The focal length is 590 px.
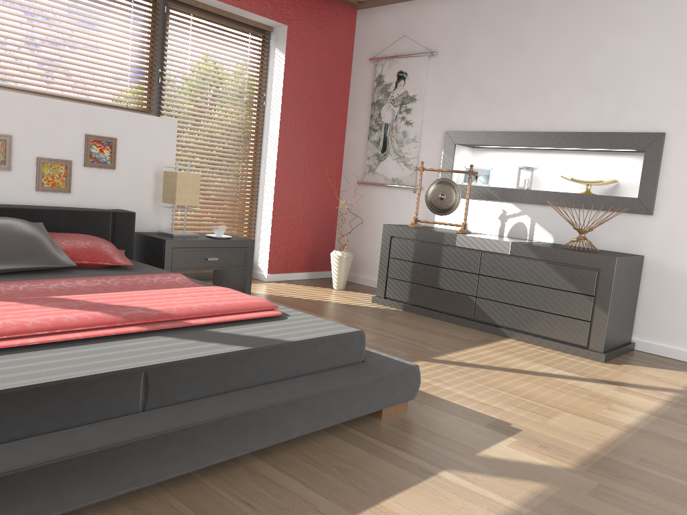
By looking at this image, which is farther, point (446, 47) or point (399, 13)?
point (399, 13)

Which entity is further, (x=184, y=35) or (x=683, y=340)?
(x=184, y=35)

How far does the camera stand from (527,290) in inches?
146

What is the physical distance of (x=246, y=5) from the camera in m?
4.49

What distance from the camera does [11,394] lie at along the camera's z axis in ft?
4.50

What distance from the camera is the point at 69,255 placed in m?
2.98

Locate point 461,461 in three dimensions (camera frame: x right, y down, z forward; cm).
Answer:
(38, 66, 193)

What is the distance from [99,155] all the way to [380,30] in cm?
270

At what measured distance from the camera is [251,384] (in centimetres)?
190

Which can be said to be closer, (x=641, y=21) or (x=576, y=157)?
(x=641, y=21)

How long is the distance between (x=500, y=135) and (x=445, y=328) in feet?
5.08

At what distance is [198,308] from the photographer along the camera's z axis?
2181 millimetres

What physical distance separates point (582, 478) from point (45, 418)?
5.18 ft

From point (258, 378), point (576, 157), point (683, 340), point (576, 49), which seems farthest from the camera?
point (576, 157)

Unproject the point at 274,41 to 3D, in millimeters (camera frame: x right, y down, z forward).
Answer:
(-568, -1788, 4916)

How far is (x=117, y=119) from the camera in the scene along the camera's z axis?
3796 mm

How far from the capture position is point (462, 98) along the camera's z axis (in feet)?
15.2

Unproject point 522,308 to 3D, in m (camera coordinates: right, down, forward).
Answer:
(1.12, 0.32, 3.73)

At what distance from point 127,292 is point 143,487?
99 cm

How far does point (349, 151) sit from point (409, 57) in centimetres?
99

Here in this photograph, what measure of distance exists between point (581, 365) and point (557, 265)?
627 millimetres

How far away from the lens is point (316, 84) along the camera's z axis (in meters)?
5.13

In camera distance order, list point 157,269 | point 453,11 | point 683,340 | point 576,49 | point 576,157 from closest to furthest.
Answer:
1. point 157,269
2. point 683,340
3. point 576,49
4. point 576,157
5. point 453,11
